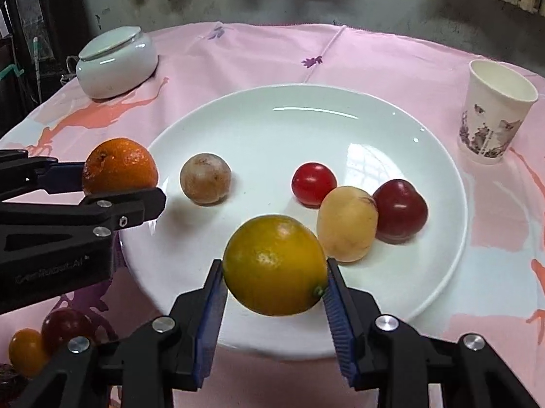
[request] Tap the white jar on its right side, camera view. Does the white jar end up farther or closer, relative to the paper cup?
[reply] farther
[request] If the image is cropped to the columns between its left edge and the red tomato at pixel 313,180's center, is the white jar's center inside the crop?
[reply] yes
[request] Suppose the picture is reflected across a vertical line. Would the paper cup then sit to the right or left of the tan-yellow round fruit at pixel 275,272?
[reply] left
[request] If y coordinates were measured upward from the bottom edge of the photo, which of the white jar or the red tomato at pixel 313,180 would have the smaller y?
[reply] the red tomato
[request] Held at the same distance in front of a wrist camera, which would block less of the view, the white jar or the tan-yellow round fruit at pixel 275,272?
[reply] the tan-yellow round fruit
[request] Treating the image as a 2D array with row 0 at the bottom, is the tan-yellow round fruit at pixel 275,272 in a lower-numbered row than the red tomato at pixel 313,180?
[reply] yes
